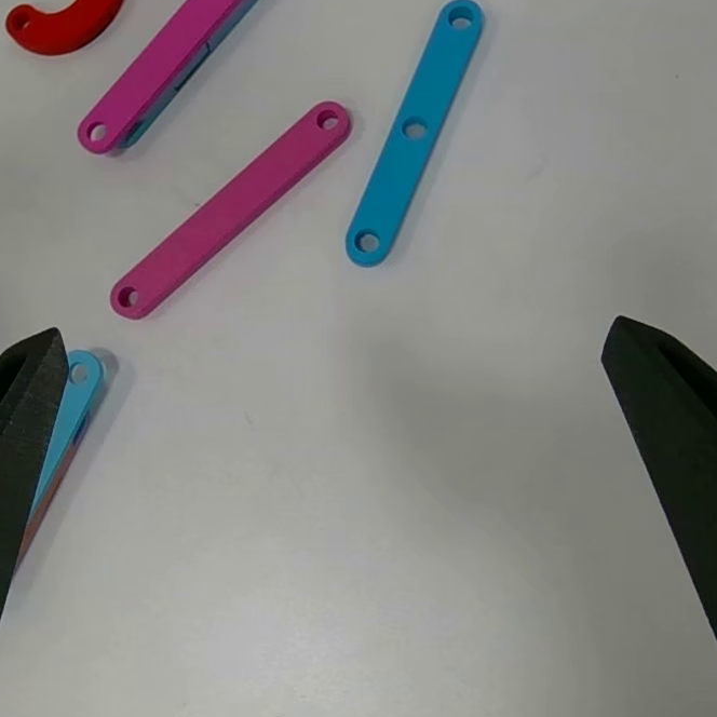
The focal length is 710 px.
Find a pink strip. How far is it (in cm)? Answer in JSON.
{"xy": [316, 135], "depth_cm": 29.1}
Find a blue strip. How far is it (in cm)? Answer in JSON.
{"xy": [446, 56], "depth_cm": 28.4}
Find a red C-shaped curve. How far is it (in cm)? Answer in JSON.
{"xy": [48, 32], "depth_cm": 33.4}
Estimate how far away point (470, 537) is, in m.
0.257
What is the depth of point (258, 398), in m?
0.285
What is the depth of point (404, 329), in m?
0.276
